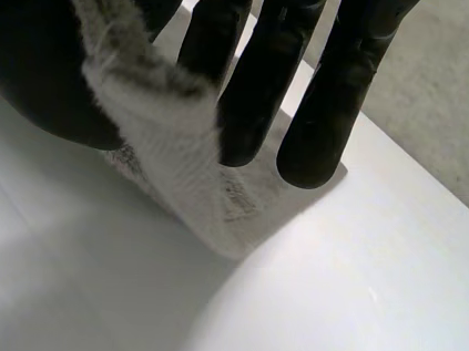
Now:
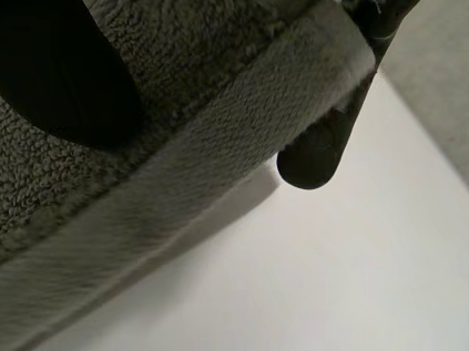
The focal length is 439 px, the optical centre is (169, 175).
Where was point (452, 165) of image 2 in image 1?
[465, 203]
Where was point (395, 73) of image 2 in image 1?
[389, 124]
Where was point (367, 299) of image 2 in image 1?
out of view
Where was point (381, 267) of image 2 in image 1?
[441, 324]
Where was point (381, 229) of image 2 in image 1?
[428, 284]
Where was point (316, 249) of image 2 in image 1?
[379, 319]
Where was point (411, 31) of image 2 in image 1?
[397, 84]
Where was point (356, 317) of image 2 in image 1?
out of view
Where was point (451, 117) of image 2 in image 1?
[453, 158]
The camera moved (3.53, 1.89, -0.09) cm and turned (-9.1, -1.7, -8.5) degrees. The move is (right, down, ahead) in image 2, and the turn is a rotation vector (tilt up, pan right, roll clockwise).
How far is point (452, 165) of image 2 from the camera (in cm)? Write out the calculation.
In image 1: (465, 203)
Lens distortion: small
Without the rotation = (465, 203) rotated by (9.1, 1.7, 8.5) degrees = (480, 178)
Disparity in x = 480 - 452 = 28 px
Pixels from centre = 480 - 169 = 311 px
Depth = (focal length × move right - pixels from centre × move ahead) / disparity = (439 × 3.53 - 311 × (-0.09)) / 28 = (1549.67 - (-27.99)) / 28 = 1577.66 / 28 = 56.3 cm
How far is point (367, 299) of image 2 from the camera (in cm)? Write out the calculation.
In image 1: out of view, so can't triangulate
Depth by eye ≈ 30.5 cm
